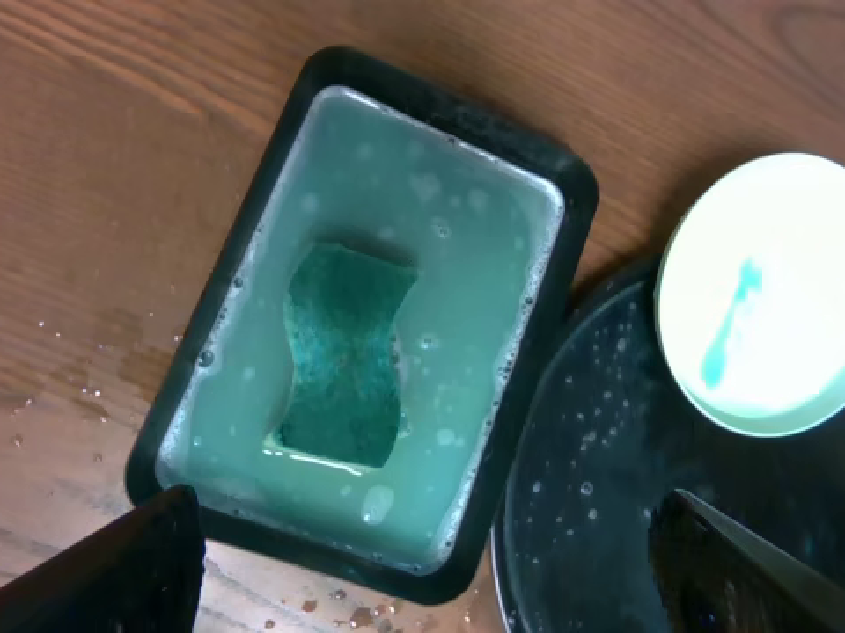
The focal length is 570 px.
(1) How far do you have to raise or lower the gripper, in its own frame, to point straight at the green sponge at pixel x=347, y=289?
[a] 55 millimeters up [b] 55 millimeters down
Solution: b
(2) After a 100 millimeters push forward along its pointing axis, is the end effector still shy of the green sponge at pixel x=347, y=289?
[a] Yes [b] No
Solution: a
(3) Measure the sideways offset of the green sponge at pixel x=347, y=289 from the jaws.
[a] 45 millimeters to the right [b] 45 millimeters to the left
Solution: b
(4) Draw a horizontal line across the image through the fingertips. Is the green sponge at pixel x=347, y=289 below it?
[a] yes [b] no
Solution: b
